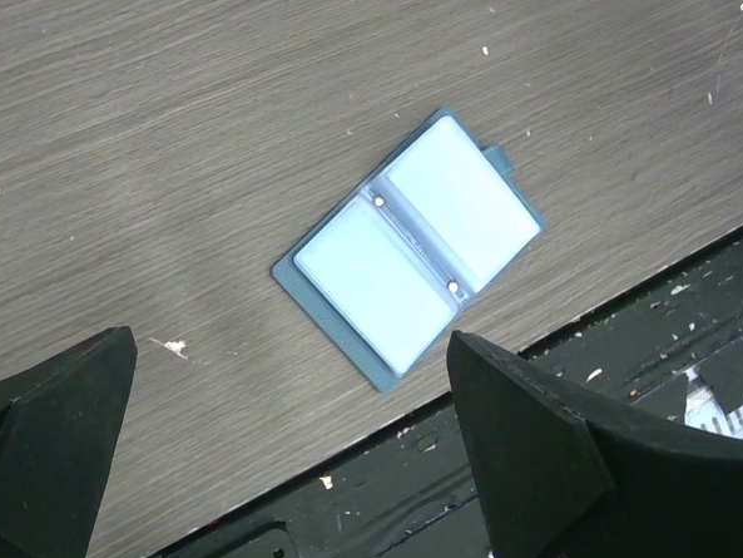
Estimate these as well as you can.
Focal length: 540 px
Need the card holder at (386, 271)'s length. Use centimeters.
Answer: 16.0
